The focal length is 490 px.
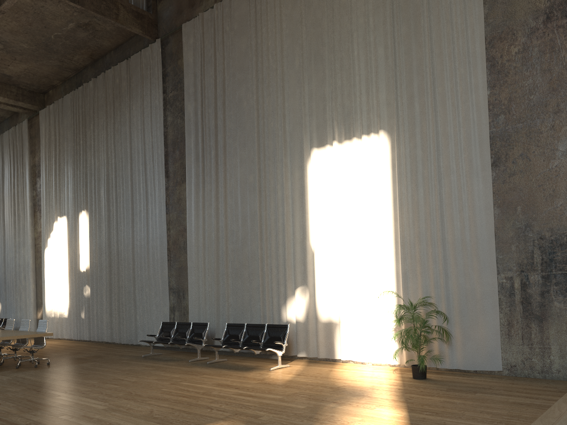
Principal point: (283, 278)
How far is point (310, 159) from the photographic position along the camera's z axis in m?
10.3

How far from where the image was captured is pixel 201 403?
6.57 metres

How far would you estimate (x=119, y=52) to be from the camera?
15.3 metres

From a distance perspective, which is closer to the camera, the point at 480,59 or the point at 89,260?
the point at 480,59

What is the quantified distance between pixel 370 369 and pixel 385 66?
5.66 m

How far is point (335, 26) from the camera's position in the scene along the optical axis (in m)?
9.83

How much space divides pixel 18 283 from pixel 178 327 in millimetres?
11338

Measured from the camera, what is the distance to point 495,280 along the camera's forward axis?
784 cm

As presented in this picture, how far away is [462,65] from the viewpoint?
814cm

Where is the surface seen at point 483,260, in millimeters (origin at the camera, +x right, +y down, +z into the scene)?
(3261, -292, 7928)

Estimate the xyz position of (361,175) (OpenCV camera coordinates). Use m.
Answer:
(1.51, -2.00, 9.47)

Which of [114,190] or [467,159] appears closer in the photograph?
[467,159]

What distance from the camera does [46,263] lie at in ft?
59.5

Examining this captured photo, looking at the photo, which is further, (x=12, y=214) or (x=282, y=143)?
(x=12, y=214)

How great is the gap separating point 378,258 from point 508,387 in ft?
10.7

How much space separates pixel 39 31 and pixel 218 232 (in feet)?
28.0

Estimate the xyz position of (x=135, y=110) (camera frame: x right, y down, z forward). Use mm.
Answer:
(-4374, -4943, 14369)

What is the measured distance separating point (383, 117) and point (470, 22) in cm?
203

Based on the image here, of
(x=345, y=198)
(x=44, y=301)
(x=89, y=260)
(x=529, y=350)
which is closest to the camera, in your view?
(x=529, y=350)

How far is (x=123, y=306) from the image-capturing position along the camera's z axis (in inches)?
582

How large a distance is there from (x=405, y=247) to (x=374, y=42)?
3.94 metres

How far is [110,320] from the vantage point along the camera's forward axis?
1519 centimetres

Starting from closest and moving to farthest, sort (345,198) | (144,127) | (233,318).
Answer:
(345,198) → (233,318) → (144,127)
